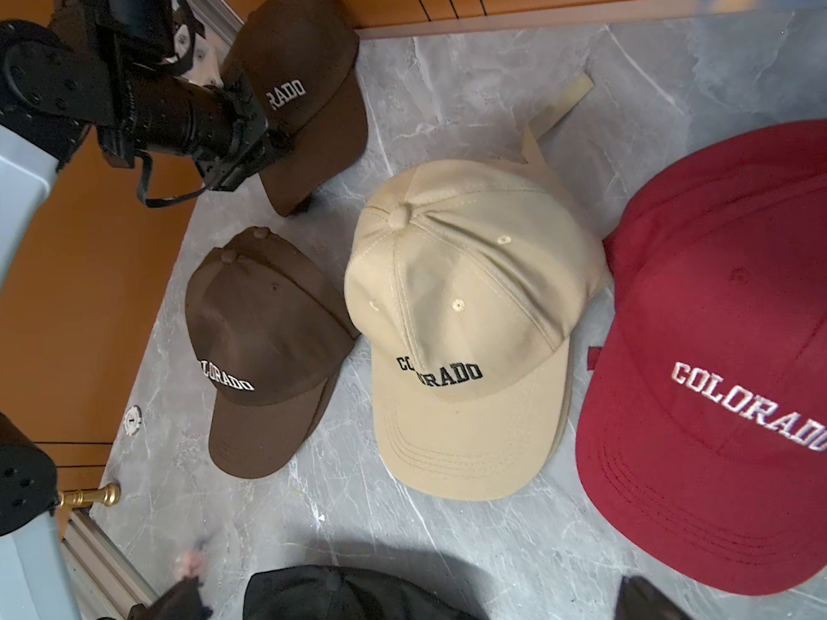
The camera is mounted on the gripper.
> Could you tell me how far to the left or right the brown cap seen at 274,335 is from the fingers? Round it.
left by 5in
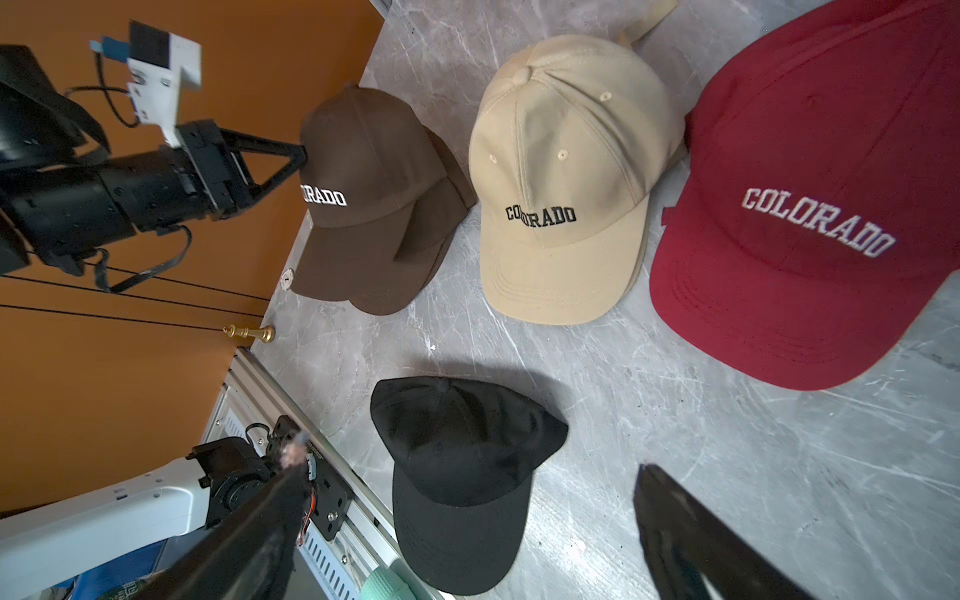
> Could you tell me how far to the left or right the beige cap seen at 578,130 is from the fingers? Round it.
right by 3in
